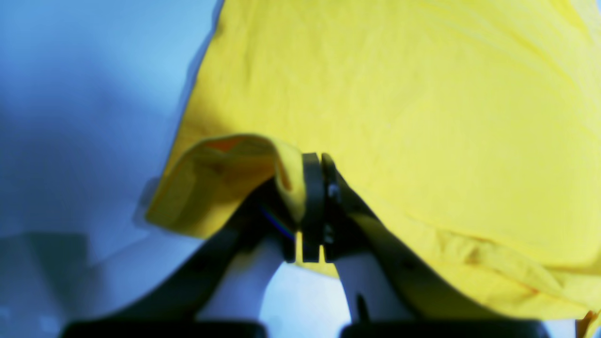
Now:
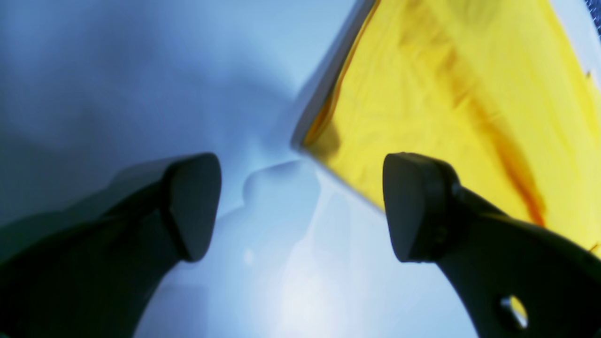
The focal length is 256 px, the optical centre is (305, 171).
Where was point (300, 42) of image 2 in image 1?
[147, 74]
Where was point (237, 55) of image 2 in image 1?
[84, 110]
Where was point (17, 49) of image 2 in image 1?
out of view
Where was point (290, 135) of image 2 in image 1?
[160, 164]
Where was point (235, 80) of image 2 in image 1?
[89, 134]
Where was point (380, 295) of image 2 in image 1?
[306, 288]
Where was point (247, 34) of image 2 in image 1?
[88, 88]
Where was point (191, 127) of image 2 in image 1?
[56, 190]
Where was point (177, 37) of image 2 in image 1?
[22, 117]
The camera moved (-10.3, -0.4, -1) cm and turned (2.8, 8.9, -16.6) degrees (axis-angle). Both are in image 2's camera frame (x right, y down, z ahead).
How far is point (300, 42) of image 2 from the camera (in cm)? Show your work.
Match in image 1: (147, 74)
Lens distortion: small
Without the rotation = (147, 74) rotated by (-2.8, -8.9, 16.6) degrees = (128, 28)
Parallax in x = 128 − 300 = -172 px
Pixels from centre = 128 − 305 = -177 px
Depth = (focal length × move right − pixels from centre × move ahead) / parallax = (256 × (-10.3) − (-177) × (-1)) / (-172) = (-2636.8 − 177) / (-172) = -2813.8 / (-172) = 16.4 cm
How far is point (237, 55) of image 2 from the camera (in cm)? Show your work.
Match in image 1: (84, 110)
Lens distortion: small
Without the rotation = (84, 110) rotated by (-2.8, -8.9, 16.6) degrees = (40, 39)
Parallax in x = 40 − 237 = -197 px
Pixels from centre = 40 − 305 = -265 px
Depth = (focal length × move right − pixels from centre × move ahead) / parallax = (256 × (-10.3) − (-265) × (-1)) / (-197) = (-2636.8 − 265) / (-197) = -2901.8 / (-197) = 14.7 cm
